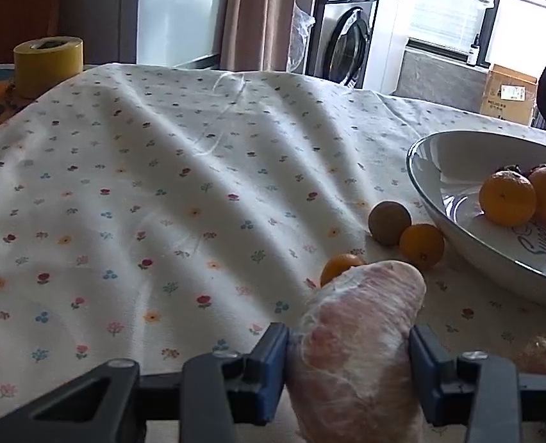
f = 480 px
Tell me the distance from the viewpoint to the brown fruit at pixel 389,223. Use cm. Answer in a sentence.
In camera coordinates, the brown fruit at pixel 389,223 has a depth of 27 centimetres.

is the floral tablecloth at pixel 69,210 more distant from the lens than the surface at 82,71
No

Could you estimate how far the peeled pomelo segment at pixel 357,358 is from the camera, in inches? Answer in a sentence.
The camera sees the peeled pomelo segment at pixel 357,358 at a depth of 5 inches.

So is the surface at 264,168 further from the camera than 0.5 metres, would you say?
No

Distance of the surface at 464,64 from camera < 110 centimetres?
No

